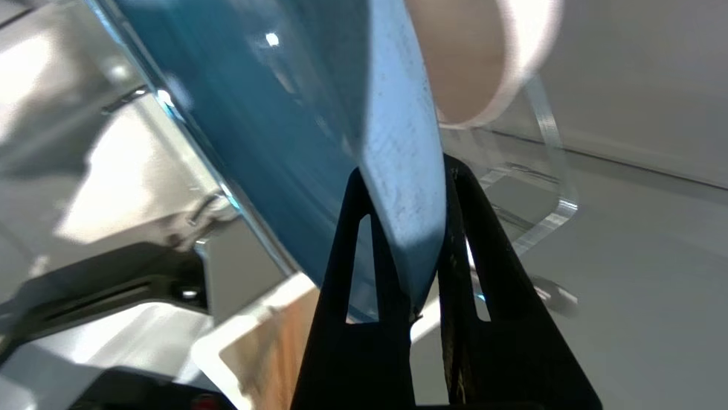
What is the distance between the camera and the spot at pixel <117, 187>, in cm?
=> Close to 77.3 cm.
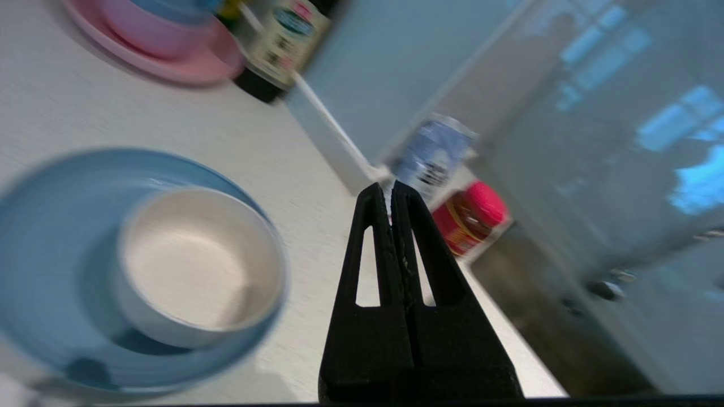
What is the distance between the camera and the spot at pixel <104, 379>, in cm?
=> Close to 22.1 cm.
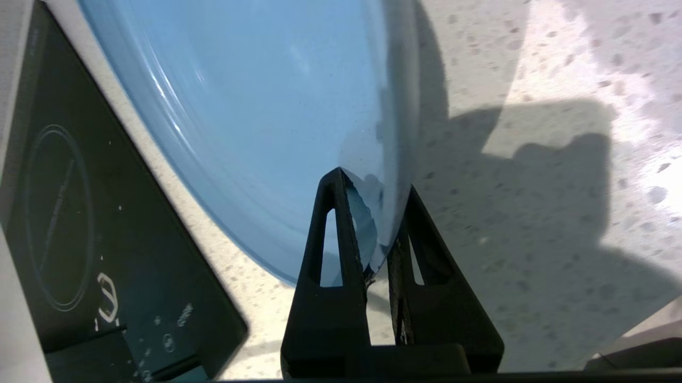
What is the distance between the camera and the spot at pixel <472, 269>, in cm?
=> Close to 13.8 cm.
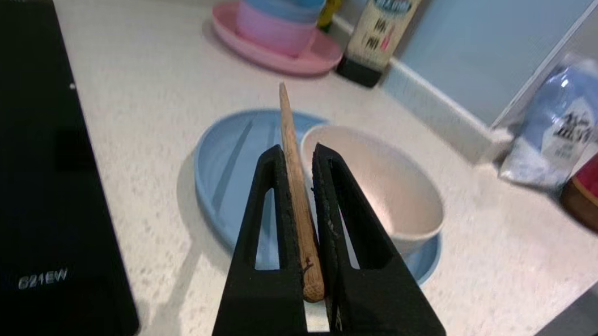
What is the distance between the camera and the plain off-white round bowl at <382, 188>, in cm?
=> Close to 32.8 cm.
